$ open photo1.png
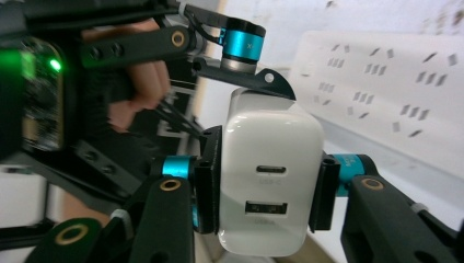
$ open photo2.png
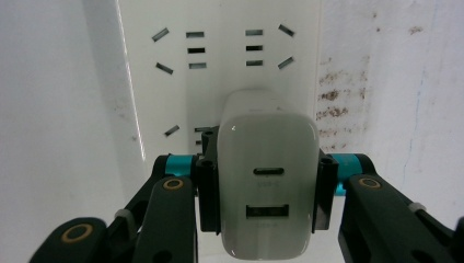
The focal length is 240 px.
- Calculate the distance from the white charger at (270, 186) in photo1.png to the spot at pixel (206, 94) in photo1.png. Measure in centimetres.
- 46.0 centimetres.
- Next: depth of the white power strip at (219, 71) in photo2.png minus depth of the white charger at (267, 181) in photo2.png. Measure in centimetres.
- 3.1 centimetres.
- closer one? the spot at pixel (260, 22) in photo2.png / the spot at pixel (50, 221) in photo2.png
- The spot at pixel (260, 22) in photo2.png.
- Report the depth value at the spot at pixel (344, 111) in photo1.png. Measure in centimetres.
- 21.7 centimetres.
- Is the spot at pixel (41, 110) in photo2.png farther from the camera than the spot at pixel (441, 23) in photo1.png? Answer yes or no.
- No.
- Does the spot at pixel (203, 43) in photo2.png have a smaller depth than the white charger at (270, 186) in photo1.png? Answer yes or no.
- No.
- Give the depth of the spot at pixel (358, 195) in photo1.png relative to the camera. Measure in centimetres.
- 6.7 centimetres.
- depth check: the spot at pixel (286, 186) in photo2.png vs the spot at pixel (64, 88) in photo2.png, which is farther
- The spot at pixel (64, 88) in photo2.png.
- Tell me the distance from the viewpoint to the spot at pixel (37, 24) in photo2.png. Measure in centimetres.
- 11.8 centimetres.
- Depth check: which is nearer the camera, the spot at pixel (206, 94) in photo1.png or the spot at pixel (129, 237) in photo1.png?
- The spot at pixel (129, 237) in photo1.png.
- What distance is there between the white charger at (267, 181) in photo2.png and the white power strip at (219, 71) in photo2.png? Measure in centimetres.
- 5.5 centimetres.
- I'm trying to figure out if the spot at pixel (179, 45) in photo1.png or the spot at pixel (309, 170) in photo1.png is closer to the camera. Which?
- The spot at pixel (309, 170) in photo1.png.
